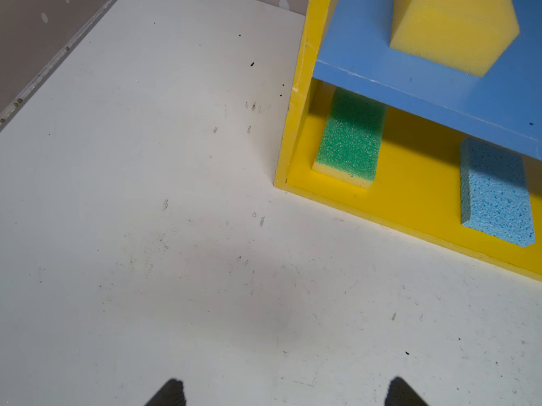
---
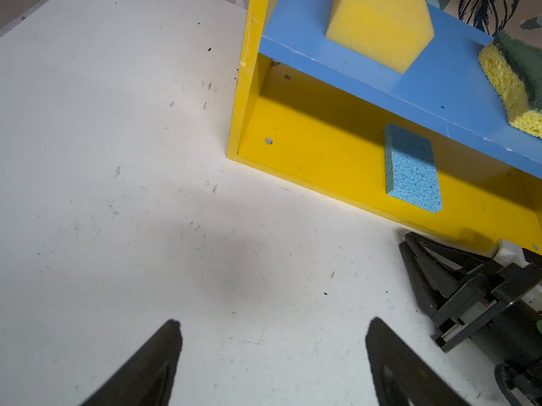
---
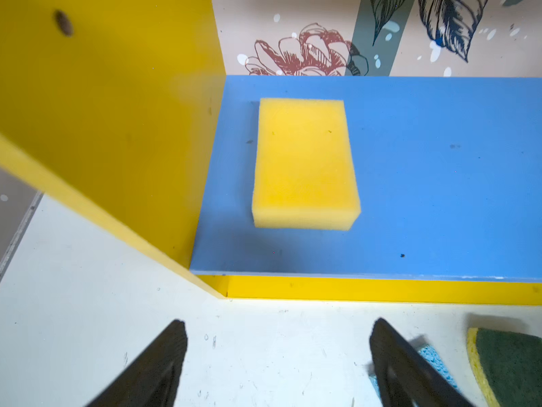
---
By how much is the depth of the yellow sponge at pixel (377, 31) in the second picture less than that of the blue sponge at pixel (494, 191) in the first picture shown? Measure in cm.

14.6

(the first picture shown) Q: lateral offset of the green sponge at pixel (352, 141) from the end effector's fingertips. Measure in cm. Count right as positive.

7.7

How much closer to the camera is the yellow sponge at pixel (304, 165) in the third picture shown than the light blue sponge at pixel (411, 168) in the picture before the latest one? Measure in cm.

15.7

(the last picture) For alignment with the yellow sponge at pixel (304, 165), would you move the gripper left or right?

right

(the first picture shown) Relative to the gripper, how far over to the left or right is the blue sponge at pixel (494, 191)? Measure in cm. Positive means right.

24.3

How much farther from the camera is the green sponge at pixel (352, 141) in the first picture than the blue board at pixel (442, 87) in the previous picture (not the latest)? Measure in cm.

10.7

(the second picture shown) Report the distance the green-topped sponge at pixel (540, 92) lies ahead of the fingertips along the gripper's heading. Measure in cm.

14.1

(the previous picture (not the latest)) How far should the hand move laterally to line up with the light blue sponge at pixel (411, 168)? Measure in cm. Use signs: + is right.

19.6

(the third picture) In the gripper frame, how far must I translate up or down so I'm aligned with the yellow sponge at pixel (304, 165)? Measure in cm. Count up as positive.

3.4

